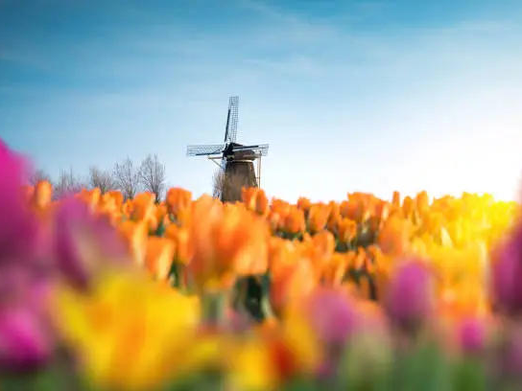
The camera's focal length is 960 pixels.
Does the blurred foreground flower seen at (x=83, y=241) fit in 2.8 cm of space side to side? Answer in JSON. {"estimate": false}
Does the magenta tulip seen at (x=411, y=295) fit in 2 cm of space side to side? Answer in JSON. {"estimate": false}
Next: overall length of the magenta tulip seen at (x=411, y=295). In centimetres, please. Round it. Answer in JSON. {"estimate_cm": 6}
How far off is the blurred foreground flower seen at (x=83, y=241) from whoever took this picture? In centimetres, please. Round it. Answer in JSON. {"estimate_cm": 75}
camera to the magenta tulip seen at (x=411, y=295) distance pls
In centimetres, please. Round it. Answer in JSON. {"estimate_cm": 82}
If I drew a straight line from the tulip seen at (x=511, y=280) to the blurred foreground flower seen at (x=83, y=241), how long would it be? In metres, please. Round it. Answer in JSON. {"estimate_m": 0.35}
